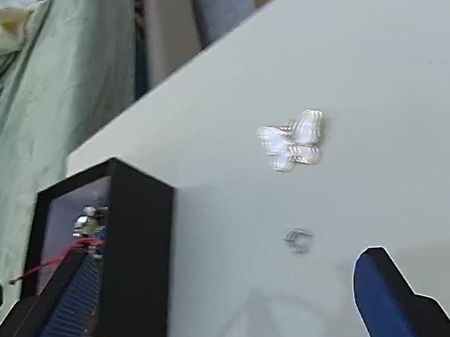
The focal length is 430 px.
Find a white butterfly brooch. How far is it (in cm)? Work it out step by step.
Position in the image: (292, 141)
Edge pixels: (266, 153), (321, 132)
Size in pixels = √((321 − 266)² + (153 − 132)²) = 59 px
Actual size ≈ 3.6 cm
Depth = focal length × actual size ÷ size in pixels = 430 × 3.6 ÷ 59 = 26.2 cm
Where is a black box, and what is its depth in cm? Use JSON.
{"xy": [133, 305], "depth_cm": 24.0}
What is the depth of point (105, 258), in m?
0.236
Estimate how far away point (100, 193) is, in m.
0.310
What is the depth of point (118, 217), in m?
0.254
